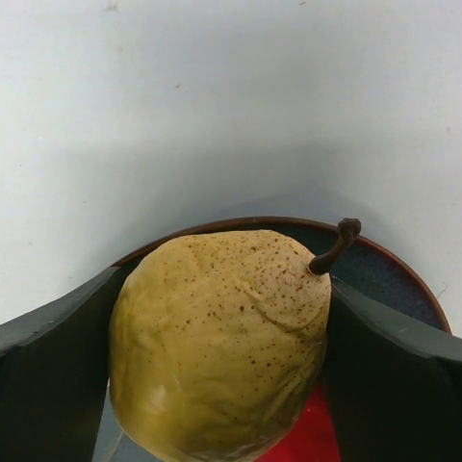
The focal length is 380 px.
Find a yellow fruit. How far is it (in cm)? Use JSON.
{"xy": [218, 337], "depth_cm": 9.4}
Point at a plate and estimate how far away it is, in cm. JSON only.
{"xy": [382, 279], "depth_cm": 16.9}
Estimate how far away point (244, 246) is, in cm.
10.7
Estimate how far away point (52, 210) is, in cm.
16.9
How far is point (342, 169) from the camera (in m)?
0.176
